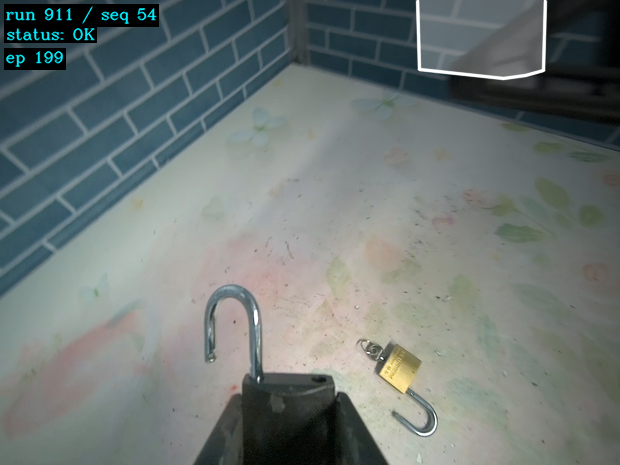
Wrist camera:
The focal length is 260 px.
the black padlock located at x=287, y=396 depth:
8.1cm
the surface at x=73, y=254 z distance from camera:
36.8cm
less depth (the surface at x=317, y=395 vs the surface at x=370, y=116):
the surface at x=317, y=395
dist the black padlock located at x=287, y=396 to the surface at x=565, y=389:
30.7cm
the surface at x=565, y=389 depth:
25.0cm
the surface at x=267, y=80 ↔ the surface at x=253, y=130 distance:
19.9cm
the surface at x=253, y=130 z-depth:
50.4cm
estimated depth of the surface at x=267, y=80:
63.4cm
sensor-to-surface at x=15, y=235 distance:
34.7cm
